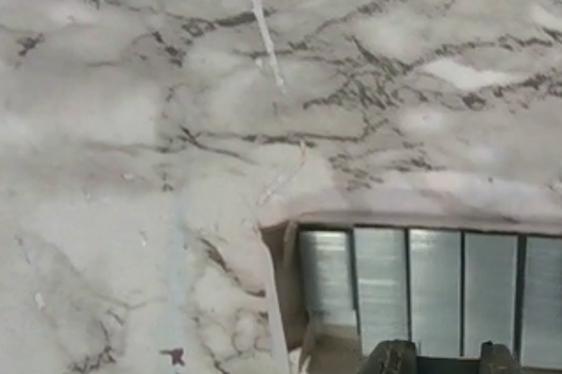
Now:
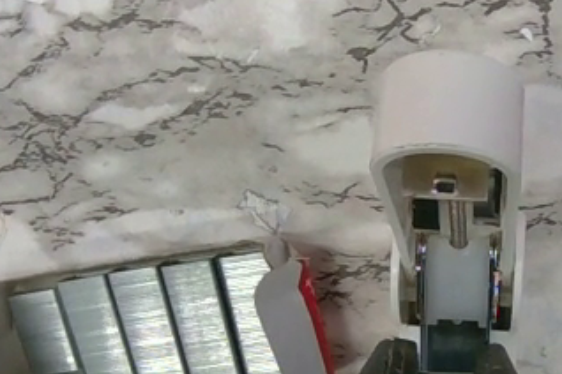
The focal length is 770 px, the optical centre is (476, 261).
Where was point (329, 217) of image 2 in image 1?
out of view
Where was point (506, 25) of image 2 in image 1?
out of view
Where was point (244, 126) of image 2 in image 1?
out of view
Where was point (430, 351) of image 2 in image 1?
out of view
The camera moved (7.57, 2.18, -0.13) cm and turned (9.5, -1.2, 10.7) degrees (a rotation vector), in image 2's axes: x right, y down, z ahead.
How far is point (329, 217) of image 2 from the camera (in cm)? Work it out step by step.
Match in image 1: out of view, so can't triangulate
Estimated depth ≈ 17.9 cm
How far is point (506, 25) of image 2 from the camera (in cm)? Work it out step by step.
Match in image 1: out of view, so can't triangulate
Estimated depth ≈ 16.7 cm
